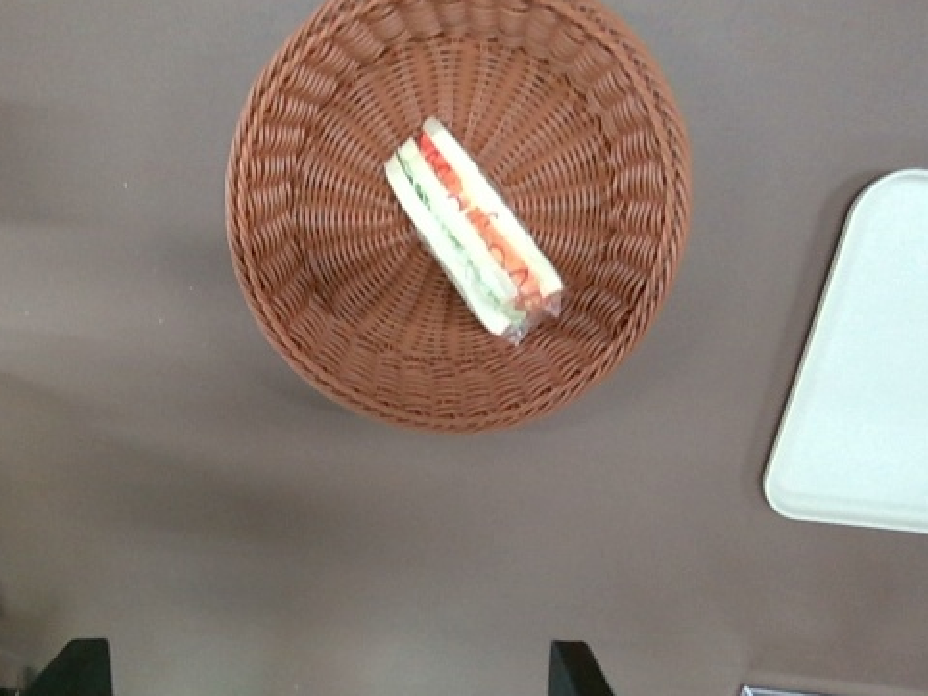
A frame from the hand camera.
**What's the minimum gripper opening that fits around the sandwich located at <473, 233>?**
51 mm

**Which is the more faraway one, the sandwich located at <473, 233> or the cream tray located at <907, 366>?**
the cream tray

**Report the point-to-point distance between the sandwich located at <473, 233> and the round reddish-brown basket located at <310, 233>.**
135 mm

